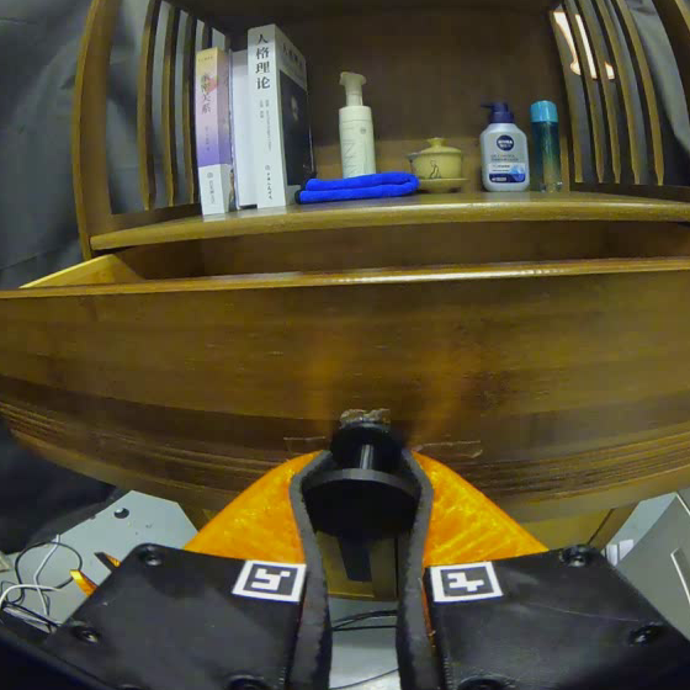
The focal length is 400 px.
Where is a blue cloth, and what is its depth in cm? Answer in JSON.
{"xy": [370, 185], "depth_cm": 44.0}
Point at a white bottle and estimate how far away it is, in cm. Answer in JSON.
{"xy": [354, 113], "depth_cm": 46.8}
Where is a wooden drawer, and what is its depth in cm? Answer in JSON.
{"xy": [589, 357], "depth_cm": 13.1}
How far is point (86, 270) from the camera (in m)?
0.261
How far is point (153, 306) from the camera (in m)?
0.139
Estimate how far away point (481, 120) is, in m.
0.547
